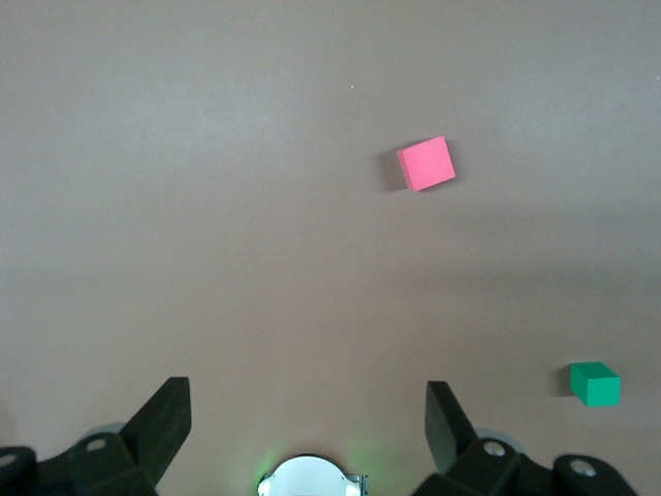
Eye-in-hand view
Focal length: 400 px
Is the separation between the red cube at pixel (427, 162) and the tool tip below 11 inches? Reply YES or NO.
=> NO
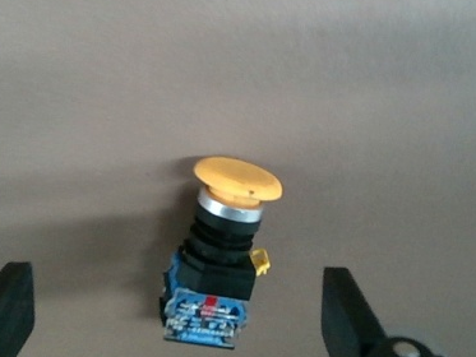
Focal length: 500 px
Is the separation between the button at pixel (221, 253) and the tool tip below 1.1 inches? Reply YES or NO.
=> NO
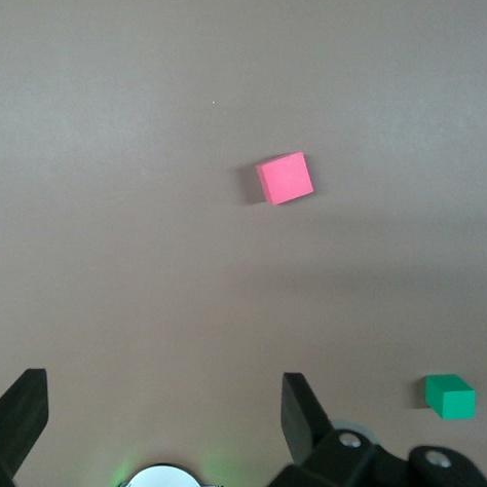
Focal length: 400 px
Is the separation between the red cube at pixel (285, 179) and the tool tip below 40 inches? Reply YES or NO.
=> YES
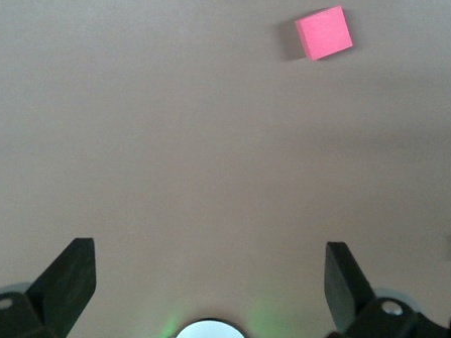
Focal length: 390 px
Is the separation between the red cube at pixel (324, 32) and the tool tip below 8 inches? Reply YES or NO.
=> NO
